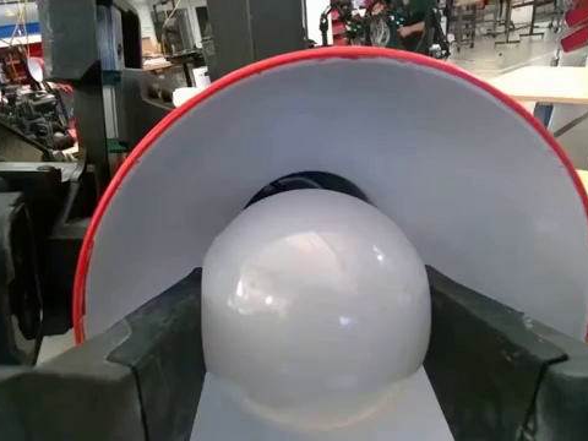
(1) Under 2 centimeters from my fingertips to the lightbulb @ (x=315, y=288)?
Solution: nope
